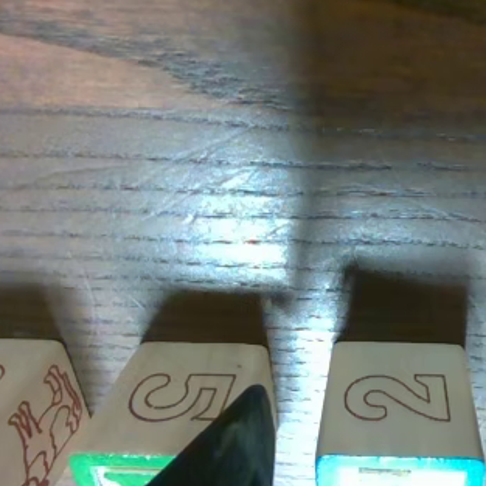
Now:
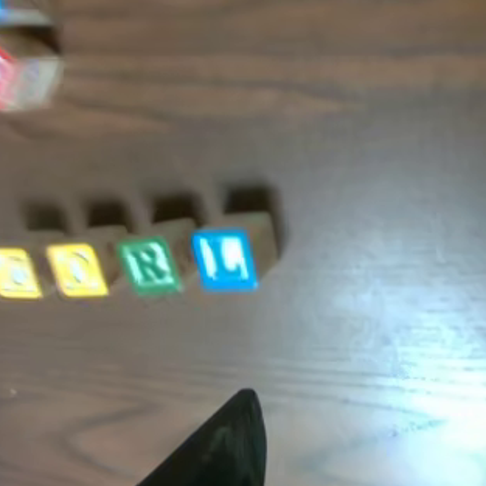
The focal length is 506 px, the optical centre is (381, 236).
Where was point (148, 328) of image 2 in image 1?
out of view
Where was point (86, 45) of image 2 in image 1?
out of view
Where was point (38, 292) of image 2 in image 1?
out of view
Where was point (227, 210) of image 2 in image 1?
[353, 329]
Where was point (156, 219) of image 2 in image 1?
[148, 332]
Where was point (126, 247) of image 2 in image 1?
[93, 464]
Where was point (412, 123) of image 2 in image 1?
out of view
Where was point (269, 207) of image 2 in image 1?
[468, 332]
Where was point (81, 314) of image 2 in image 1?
out of view
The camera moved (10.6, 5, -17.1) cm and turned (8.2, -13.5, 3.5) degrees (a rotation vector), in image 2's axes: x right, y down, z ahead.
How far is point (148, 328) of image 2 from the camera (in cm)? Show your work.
Match in image 1: out of view, so can't triangulate
Depth ~ 31.7 cm
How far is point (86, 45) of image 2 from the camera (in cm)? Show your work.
Match in image 1: out of view, so can't triangulate
Depth ~ 26.0 cm
